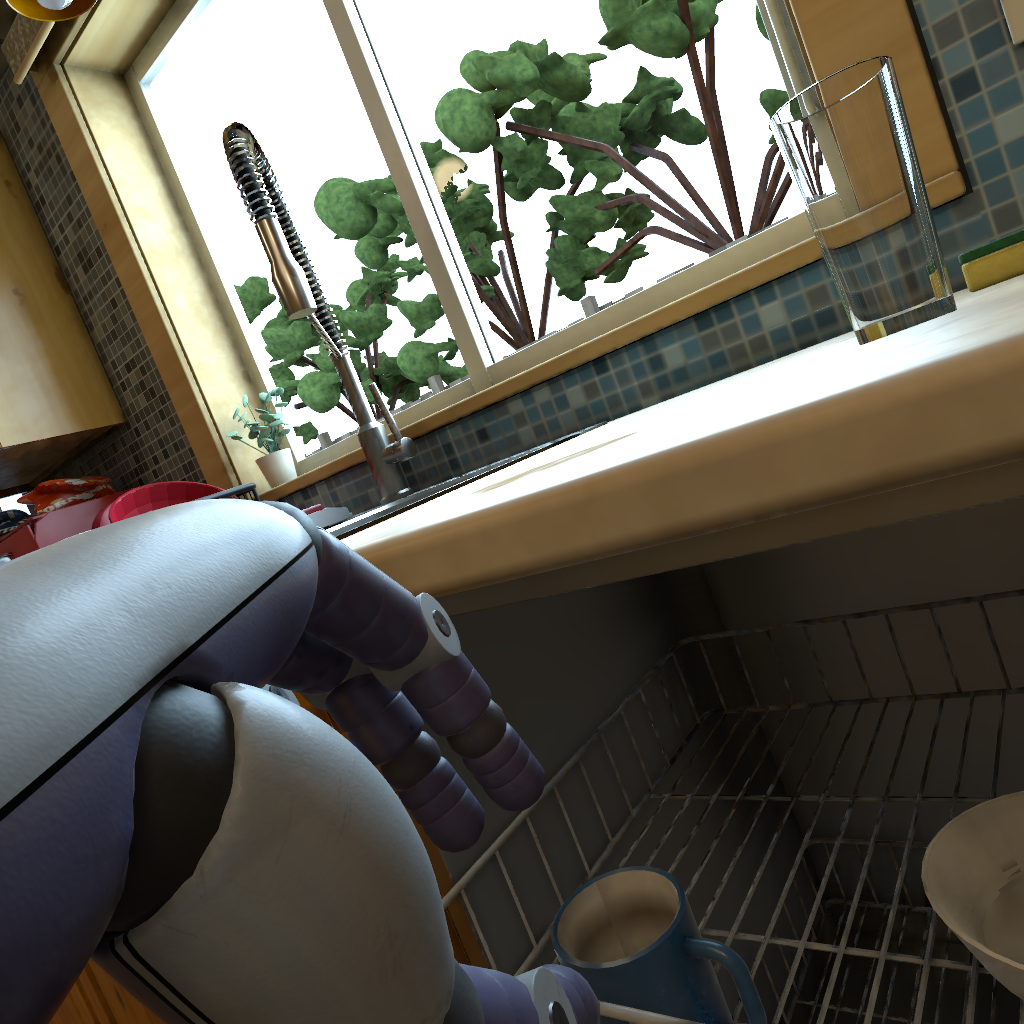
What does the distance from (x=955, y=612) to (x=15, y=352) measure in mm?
1816

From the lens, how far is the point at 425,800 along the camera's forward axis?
18.4 cm

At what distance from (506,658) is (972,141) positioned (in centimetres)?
66.8

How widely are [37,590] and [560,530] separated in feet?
0.857

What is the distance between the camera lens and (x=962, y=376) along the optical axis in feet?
0.738

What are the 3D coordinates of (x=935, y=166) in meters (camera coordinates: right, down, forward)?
(0.420, -0.342, 0.736)

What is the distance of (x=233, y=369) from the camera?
1.640m

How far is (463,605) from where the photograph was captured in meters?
0.460

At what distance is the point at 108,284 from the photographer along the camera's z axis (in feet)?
5.371

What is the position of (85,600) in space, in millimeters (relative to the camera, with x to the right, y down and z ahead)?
(-44, 9, 76)

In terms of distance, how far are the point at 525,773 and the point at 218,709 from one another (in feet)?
0.379

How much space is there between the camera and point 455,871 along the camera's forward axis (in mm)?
557

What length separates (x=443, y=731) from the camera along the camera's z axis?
0.578 feet

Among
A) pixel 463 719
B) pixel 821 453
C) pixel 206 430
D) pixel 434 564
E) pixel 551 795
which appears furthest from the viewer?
pixel 206 430

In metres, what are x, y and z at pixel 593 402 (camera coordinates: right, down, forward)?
(0.114, -0.153, 1.040)

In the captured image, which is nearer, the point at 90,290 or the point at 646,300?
the point at 646,300

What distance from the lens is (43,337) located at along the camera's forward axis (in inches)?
65.55

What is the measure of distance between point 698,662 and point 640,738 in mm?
169

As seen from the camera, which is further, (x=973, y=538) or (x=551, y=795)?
(x=973, y=538)

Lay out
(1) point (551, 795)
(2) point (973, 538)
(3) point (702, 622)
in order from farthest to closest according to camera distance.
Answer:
1. (3) point (702, 622)
2. (2) point (973, 538)
3. (1) point (551, 795)

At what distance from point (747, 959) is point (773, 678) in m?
0.323

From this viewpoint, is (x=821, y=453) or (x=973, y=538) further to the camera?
(x=973, y=538)

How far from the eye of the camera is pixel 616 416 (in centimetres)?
102.7
